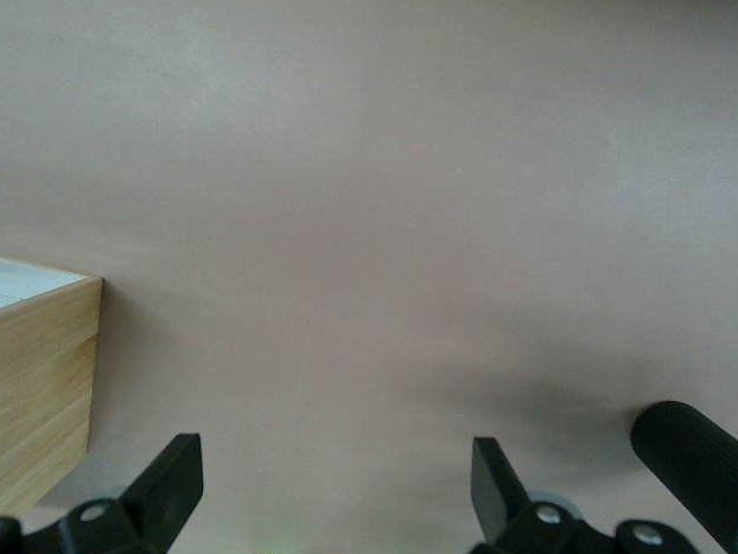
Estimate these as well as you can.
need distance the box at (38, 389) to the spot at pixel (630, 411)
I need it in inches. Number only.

27.4

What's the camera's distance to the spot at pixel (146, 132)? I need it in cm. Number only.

52.2

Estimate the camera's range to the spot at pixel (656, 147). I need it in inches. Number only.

20.1

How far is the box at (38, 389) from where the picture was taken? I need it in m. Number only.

0.484

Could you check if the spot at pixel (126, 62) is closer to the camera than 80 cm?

Yes.

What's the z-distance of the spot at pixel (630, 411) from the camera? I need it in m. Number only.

0.581

